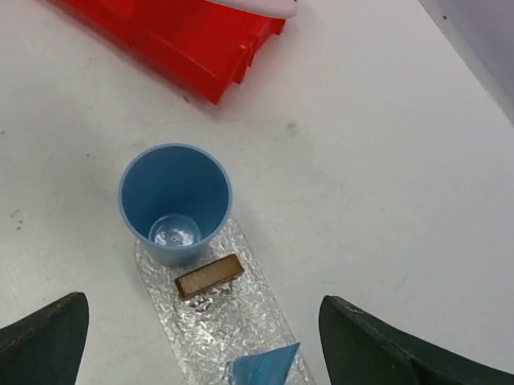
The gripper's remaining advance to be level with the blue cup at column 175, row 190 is 0.22 metres.
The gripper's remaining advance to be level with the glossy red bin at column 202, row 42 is 0.44 metres.
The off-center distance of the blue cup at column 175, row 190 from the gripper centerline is 0.03 metres left.
